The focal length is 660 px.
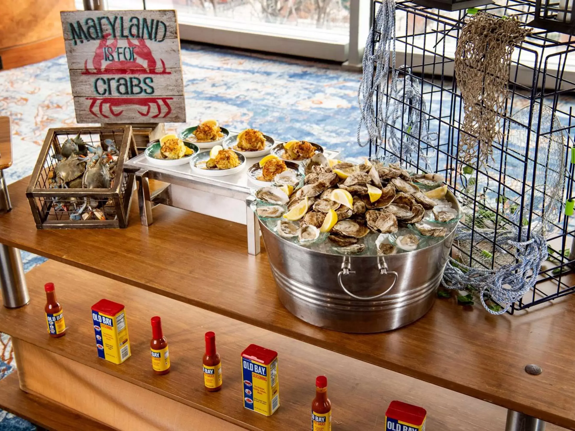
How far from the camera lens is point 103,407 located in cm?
190

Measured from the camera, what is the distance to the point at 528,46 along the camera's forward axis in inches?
207

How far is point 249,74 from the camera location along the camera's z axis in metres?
5.32

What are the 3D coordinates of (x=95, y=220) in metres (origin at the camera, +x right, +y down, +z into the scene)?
(-0.50, 0.01, 1.74)

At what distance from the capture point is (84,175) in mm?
1759

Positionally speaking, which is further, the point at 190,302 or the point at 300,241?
the point at 190,302

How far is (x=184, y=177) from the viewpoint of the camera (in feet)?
5.39

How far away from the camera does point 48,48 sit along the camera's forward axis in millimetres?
5896

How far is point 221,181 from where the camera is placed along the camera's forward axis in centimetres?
160

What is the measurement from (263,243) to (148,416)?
584 mm

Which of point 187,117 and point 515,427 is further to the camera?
point 187,117

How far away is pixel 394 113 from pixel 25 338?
1.17 meters

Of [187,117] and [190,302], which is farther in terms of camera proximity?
[187,117]

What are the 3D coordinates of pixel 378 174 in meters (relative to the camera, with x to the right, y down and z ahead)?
(0.18, -0.08, 1.32)

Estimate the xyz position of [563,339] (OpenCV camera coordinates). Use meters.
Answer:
(0.53, 0.24, 1.27)

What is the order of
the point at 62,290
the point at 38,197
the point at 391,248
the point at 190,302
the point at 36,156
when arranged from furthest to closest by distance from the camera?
the point at 36,156 > the point at 62,290 > the point at 38,197 > the point at 190,302 > the point at 391,248

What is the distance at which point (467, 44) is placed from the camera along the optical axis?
1.23 metres

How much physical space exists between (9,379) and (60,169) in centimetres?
76

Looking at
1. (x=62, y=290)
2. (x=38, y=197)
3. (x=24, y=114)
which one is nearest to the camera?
(x=38, y=197)

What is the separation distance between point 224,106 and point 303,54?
1.31 m

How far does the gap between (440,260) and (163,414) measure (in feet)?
3.05

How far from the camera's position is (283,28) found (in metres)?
5.80

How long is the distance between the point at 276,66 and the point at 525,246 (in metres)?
4.42
